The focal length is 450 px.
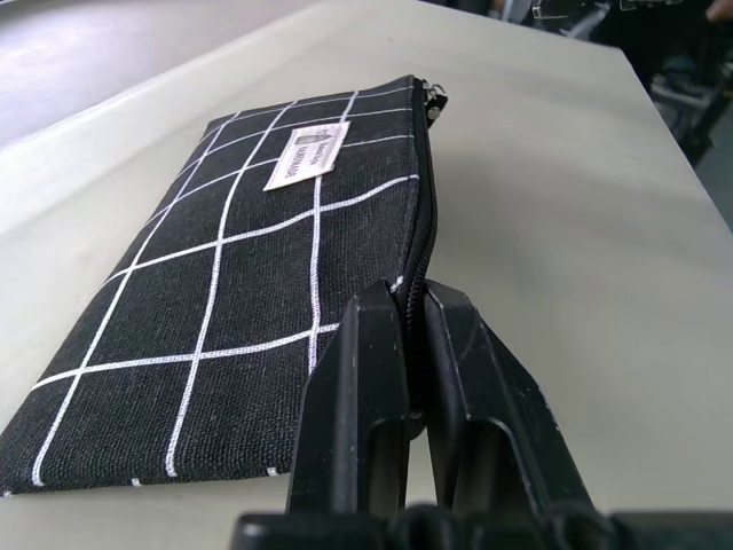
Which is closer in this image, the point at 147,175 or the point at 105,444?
the point at 105,444

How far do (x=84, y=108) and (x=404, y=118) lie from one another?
235 mm

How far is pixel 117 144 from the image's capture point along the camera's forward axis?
0.263 m

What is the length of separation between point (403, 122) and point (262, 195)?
62mm

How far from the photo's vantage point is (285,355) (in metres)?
0.120

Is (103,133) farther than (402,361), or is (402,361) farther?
(103,133)

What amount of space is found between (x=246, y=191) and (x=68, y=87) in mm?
227

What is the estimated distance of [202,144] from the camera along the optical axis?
0.246 m

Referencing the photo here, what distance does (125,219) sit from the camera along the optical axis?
0.214 m

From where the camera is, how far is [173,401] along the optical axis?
12.2cm

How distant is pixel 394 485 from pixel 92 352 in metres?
0.119

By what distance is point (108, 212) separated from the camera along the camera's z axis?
0.217 meters

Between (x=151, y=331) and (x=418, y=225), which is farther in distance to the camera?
(x=151, y=331)

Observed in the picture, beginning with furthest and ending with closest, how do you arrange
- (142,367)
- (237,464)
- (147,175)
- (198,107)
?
(198,107)
(147,175)
(142,367)
(237,464)

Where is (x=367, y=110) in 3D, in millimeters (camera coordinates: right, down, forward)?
(0, -74, 200)

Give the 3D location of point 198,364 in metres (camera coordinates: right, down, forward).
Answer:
(-0.048, 0.025, 0.128)

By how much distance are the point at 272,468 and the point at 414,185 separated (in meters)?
0.085

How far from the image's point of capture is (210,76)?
34.7 centimetres

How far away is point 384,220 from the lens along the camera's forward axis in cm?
13.1

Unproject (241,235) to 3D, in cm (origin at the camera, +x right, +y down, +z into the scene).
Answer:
(-4.5, -1.5, 16.1)

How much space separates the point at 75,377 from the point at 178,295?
1.52 inches

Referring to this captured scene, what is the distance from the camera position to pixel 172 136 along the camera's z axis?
27.6 centimetres

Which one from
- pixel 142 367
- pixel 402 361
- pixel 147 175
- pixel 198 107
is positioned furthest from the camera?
pixel 198 107
